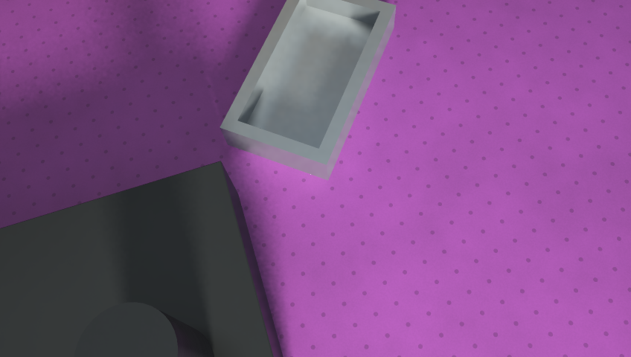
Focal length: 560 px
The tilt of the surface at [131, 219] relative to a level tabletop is 0 deg.
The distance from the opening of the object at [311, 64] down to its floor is 1.4 cm.
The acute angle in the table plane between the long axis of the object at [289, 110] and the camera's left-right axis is 68 deg.
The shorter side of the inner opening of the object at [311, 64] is 4.7 cm.
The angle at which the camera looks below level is 67 deg.
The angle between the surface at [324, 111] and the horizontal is 0 deg.
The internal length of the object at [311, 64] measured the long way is 9.3 cm.
